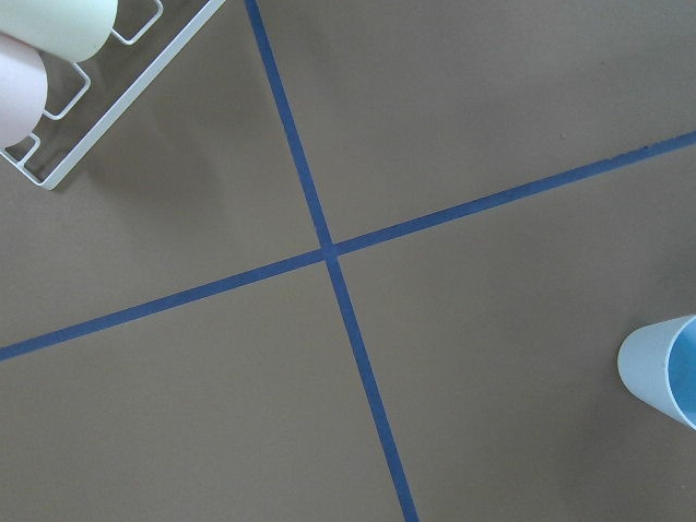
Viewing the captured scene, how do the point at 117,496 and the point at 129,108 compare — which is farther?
the point at 129,108

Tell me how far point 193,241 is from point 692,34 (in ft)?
1.432

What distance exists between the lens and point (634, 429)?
0.376 m

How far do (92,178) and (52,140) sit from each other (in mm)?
48

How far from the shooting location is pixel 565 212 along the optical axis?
1.302ft

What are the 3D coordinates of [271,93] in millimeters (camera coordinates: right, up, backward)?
(-63, 138, -420)

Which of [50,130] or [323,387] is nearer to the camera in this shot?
[323,387]

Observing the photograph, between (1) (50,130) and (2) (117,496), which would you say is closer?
(2) (117,496)

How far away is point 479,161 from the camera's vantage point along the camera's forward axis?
1.329 ft

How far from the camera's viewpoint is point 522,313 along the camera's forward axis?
0.389 metres

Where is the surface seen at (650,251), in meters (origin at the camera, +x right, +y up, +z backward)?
(0.233, 0.007, -0.390)

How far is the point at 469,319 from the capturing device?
391 mm

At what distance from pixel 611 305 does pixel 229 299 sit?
0.294 m

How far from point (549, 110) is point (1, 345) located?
47.7 centimetres

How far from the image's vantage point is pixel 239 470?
38.6 cm

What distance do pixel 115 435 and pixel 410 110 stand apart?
34.6 cm

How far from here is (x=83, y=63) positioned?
42.8cm

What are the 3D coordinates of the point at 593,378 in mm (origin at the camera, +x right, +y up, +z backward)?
(185, -88, -381)

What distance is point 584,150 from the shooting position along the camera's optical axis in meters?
0.402

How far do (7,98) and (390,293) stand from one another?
28.9 centimetres

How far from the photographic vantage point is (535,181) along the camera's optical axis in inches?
15.78
